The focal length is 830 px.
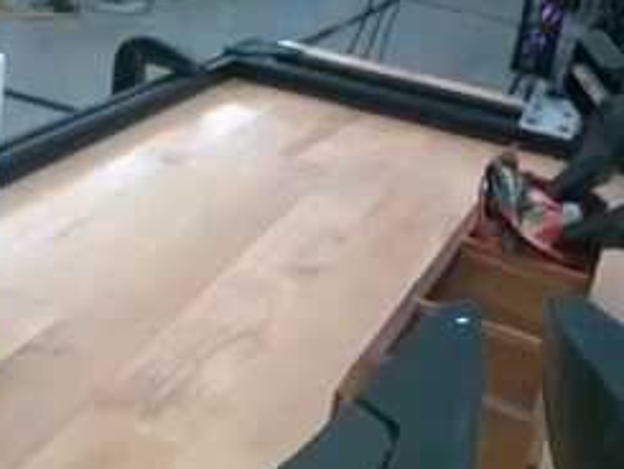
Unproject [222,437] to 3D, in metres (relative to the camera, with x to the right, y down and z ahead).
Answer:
(-0.036, 0.084, 0.358)

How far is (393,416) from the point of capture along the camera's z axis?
0.239 feet

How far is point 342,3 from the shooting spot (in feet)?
13.189

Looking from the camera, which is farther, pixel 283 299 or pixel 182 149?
pixel 182 149

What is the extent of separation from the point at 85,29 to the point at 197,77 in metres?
3.229

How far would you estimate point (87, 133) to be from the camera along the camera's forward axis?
1.994ft

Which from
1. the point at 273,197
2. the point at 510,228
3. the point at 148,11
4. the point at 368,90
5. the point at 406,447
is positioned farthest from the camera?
the point at 148,11

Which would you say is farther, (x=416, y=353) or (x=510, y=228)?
(x=510, y=228)

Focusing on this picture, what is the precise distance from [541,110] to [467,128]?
82 millimetres

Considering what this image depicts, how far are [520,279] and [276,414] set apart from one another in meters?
0.135

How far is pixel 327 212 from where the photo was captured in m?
0.563

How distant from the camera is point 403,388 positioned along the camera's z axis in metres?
0.078

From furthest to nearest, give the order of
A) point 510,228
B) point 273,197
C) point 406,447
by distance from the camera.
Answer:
point 273,197 > point 510,228 > point 406,447

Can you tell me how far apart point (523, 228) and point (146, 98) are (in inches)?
14.16

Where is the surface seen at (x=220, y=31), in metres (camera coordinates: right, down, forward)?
(-0.369, -0.833, 3.422)

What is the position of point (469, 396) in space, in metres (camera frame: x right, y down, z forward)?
(0.015, 0.015, 0.077)

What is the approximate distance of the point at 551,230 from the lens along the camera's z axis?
1.421 feet

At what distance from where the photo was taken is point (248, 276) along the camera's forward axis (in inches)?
18.70

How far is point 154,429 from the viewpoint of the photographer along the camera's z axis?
357 millimetres

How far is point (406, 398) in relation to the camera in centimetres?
7.6

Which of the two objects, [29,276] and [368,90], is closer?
[29,276]

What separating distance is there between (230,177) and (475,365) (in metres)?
0.518

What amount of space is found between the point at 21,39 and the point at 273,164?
10.454 ft
